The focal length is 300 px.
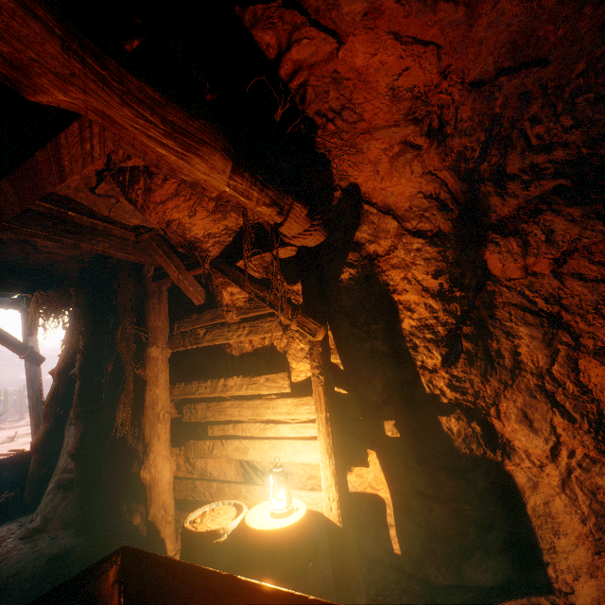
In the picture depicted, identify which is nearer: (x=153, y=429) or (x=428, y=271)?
(x=428, y=271)

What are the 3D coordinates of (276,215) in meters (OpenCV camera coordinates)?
(-0.21, -0.70, 2.41)

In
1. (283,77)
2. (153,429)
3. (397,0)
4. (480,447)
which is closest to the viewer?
(397,0)

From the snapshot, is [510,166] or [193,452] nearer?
[510,166]

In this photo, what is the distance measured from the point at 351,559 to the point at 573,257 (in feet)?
11.4

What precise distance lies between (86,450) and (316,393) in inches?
177

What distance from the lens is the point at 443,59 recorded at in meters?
2.06

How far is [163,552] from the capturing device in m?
3.91

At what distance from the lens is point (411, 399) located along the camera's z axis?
327 cm

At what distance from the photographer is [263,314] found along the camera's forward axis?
3.95 meters

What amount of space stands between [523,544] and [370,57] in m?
4.53

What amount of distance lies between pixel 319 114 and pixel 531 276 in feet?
8.09

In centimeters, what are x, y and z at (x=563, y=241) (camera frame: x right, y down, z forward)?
(241, -56, 279)

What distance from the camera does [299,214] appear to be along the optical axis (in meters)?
2.69

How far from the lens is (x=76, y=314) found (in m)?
4.89

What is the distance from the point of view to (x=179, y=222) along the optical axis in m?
3.47

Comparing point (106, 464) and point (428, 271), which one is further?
point (106, 464)

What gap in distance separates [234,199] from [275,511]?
111 inches

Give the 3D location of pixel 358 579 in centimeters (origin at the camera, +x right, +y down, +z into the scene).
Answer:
(53, 263, 288)

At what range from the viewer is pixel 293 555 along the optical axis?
256cm

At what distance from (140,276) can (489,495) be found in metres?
5.58

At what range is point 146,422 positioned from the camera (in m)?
4.19

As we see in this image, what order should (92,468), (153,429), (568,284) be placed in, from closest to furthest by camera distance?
(568,284), (153,429), (92,468)
